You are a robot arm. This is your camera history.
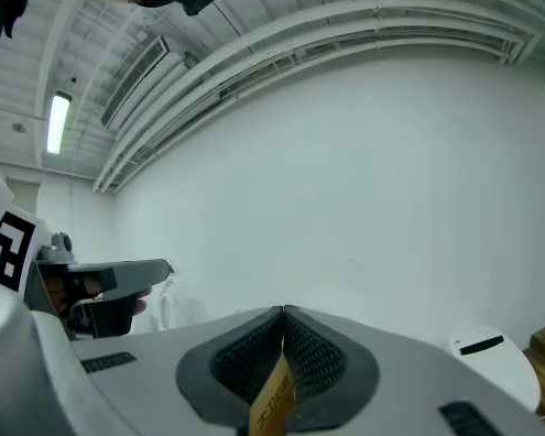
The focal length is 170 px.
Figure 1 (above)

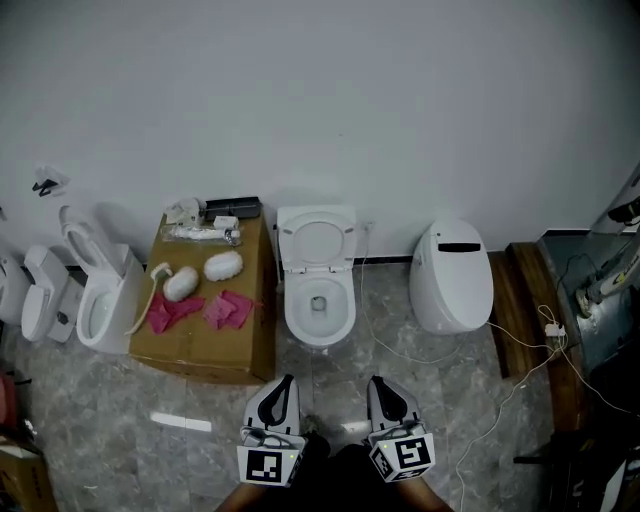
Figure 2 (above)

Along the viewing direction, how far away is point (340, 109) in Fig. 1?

41.1 inches

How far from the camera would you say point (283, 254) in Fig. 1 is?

42.8 inches

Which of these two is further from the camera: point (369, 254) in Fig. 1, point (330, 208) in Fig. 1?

point (330, 208) in Fig. 1

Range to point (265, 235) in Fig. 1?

45.9 inches

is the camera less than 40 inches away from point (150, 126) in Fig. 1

no

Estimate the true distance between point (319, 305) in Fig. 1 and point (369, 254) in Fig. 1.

17.1 inches

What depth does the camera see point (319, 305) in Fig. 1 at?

36.8 inches

